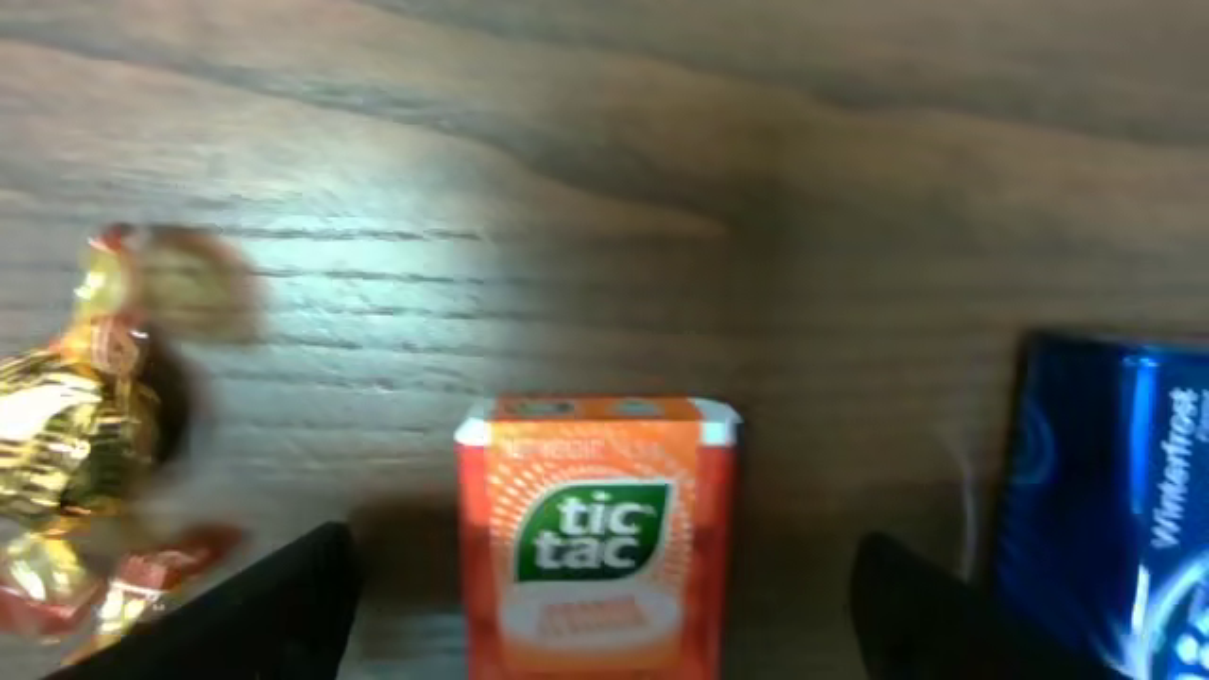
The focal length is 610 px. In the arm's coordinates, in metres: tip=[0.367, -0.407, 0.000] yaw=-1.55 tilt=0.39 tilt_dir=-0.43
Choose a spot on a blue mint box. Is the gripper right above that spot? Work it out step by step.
Blue mint box: at (1102, 541)
Spot straight below the gripper: (592, 568)
Gap right in the picture ≈ 0.069 m
Gap up in the picture ≈ 0.010 m
Picture right, in the arm's axes = (cos(yaw), sin(yaw)) = (cos(-1.55), sin(-1.55)) = (0.021, -1.000)
Picture up, in the arm's axes = (-sin(yaw), cos(yaw)) = (1.000, 0.021)
Move = gap right × picture right + gap up × picture up = 0.069 × (0.021, -1.000) + 0.010 × (1.000, 0.021) = (0.011, -0.069) m
Goal = tip + move = (0.367, -0.407) + (0.011, -0.069) = (0.378, -0.476) m
Distance to move = √(0.011² + (-0.069)²) = 0.070 m
Lined up (within 0.02 m)? 0.070 ≥ 0.02, so no
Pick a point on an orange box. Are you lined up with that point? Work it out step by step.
Orange box: at (597, 473)
Spot straight below the gripper: (592, 568)
Gap right in the picture ≈ -0.001 m
Gap up in the picture ≈ 0.019 m
Picture right, in the arm's axes = (cos(yaw), sin(yaw)) = (cos(-1.55), sin(-1.55)) = (0.021, -1.000)
Picture up, in the arm's axes = (-sin(yaw), cos(yaw)) = (1.000, 0.021)
Move = gap right × picture right + gap up × picture up = -0.001 × (0.021, -1.000) + 0.019 × (1.000, 0.021) = (0.019, 0.001) m
Goal = tip + move = (0.367, -0.407) + (0.019, 0.001) = (0.386, -0.406) m
Distance to move = √(0.019² + 0.001²) = 0.019 m
Lined up (within 0.02 m)? 0.019 < 0.02, so yes
